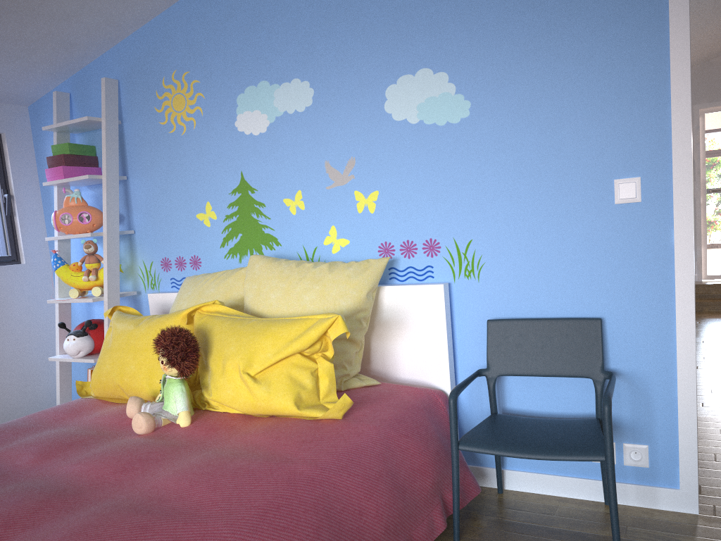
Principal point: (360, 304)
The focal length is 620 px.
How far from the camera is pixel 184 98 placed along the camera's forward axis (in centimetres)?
287

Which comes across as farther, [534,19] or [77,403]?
[77,403]

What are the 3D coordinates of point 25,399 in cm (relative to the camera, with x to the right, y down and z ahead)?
(-181, 51, 336)

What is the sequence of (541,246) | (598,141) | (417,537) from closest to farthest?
(417,537) < (598,141) < (541,246)

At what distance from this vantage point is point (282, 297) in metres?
2.32

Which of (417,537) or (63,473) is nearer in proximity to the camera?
(63,473)

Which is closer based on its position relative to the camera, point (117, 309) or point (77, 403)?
point (77, 403)

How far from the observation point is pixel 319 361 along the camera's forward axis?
2.02 metres

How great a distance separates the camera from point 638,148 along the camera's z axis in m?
2.01

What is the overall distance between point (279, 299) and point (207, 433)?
615 millimetres

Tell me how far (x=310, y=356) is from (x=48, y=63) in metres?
2.12

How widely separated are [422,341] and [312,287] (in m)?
0.47

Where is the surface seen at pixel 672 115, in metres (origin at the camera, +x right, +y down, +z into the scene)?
(0.97, -0.59, 1.94)

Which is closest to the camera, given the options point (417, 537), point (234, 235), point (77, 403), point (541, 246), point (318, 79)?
point (417, 537)

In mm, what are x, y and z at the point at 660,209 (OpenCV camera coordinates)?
(965, -306, 2003)

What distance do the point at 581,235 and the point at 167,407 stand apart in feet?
4.90

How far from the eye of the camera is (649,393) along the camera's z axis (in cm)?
210

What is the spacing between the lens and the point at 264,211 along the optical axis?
9.02ft

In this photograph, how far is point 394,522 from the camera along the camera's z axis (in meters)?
1.75

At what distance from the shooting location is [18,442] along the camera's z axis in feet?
6.44

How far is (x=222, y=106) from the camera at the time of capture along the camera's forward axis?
2.77 meters

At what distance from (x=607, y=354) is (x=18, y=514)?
181 cm

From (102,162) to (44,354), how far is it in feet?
3.91
